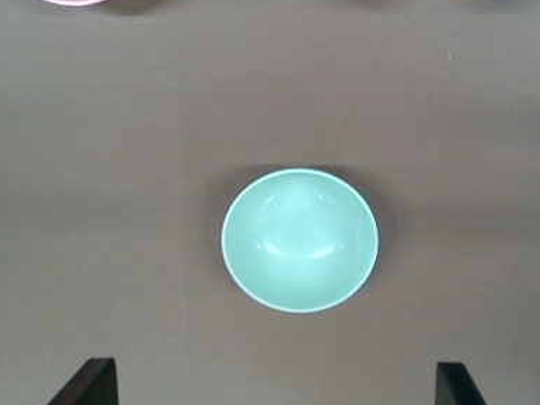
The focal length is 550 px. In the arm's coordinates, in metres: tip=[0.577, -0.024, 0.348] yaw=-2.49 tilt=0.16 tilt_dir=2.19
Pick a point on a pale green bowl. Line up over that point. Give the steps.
Pale green bowl: at (300, 241)
Going straight down, the gripper lands at: (302, 136)
Error right in the picture ≈ -0.004 m
Error up in the picture ≈ -0.100 m
Picture right, in the arm's axes = (cos(yaw), sin(yaw)) = (cos(-2.49), sin(-2.49)) = (-0.795, -0.606)
Picture up, in the arm's axes = (-sin(yaw), cos(yaw)) = (0.606, -0.795)
Move = error right × picture right + error up × picture up = -0.004 × (-0.795, -0.606) + (-0.100) × (0.606, -0.795) = (-0.057, 0.082) m
Target = tip + move = (0.577, -0.024) + (-0.057, 0.082) = (0.520, 0.058) m
Distance to move = √((-0.057)² + 0.082²) = 0.100 m
Lined up to begin with (within 0.02 m)? 0.100 ≥ 0.02, so no
